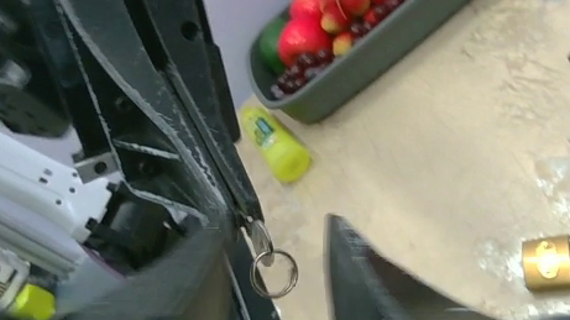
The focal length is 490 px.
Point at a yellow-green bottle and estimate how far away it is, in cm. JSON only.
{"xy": [288, 158], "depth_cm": 58.0}
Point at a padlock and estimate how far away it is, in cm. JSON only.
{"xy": [549, 268], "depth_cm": 32.7}
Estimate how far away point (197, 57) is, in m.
0.185
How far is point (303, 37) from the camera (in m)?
0.657
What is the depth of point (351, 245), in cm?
11.2
